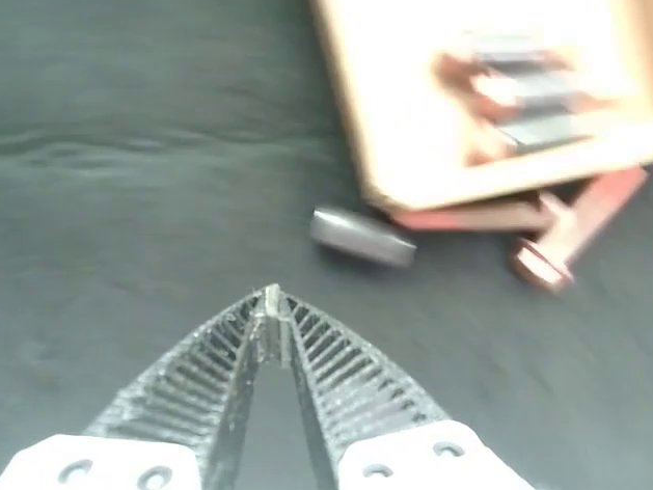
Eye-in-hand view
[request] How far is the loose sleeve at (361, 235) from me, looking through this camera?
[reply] The loose sleeve at (361, 235) sits about 19 cm away.
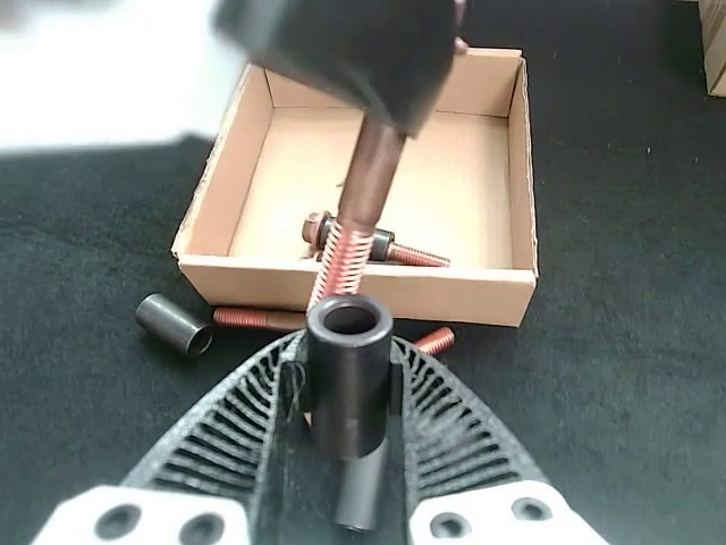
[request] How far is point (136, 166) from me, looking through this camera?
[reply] Point (136, 166) sits about 32 cm away.
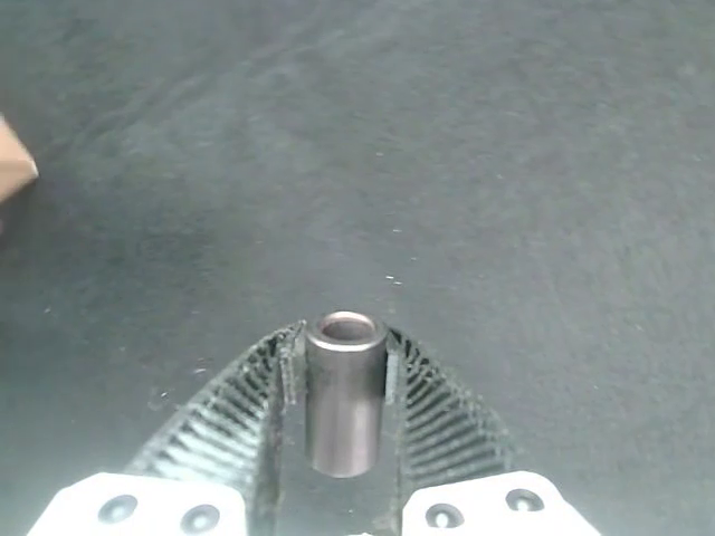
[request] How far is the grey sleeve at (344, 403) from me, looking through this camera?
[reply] The grey sleeve at (344, 403) sits about 12 cm away.
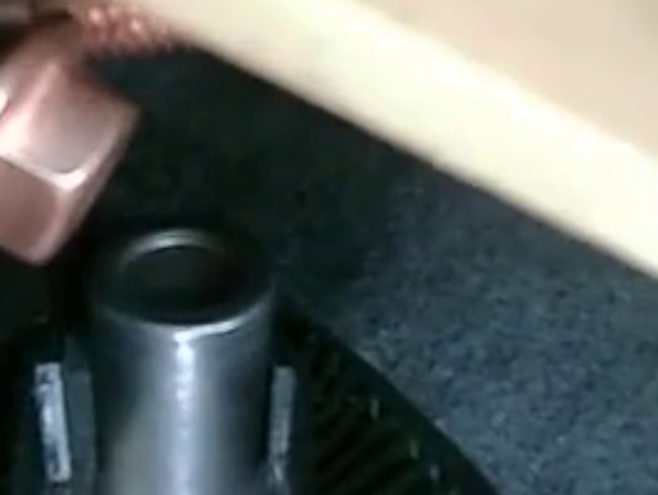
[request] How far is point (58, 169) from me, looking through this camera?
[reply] Point (58, 169) sits about 10 cm away.
